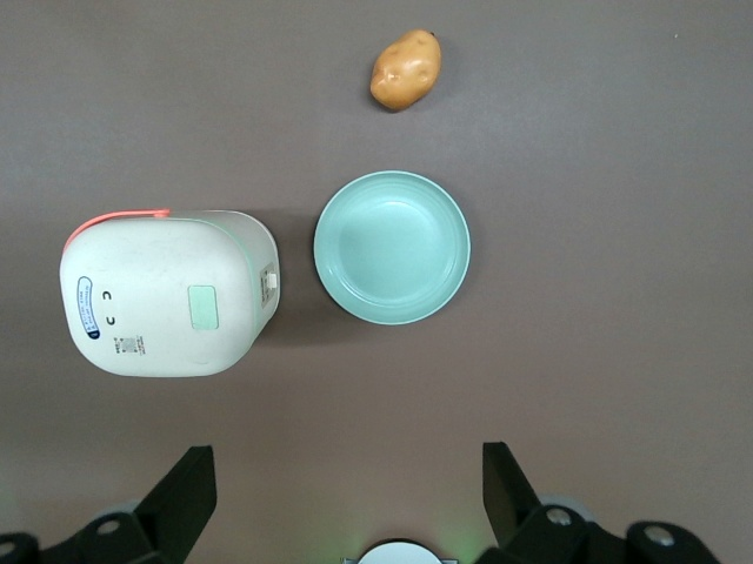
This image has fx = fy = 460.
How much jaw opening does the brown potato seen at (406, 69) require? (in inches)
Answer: approximately 3.6 inches
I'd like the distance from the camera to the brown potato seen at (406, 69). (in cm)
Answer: approximately 50.3 centimetres
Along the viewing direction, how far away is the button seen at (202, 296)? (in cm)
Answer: approximately 43.4 centimetres
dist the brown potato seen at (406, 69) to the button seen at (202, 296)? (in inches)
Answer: approximately 12.9 inches
